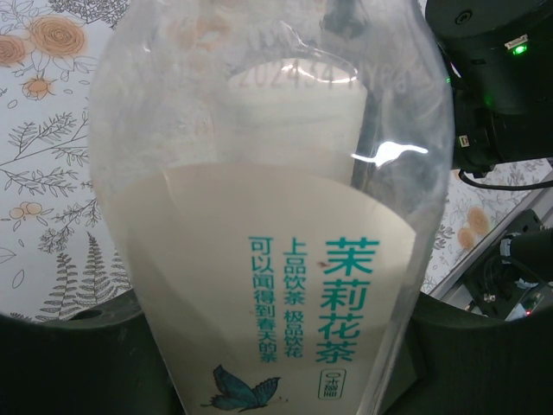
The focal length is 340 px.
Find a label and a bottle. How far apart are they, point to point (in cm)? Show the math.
Label: pixel (268, 270), depth ≈ 6.4 cm
Bottle: pixel (320, 194), depth ≈ 5.7 cm
Offset across the image ≈ 1.7 cm
Depth offset = 6.4 - 5.7 = 0.7 cm
Distance = sqrt(offset across the image^2 + depth offset^2) = sqrt(1.7^2 + 0.7^2) = 1.8 cm
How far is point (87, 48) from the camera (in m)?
0.293
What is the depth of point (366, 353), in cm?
7.5
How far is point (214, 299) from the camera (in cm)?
6.8
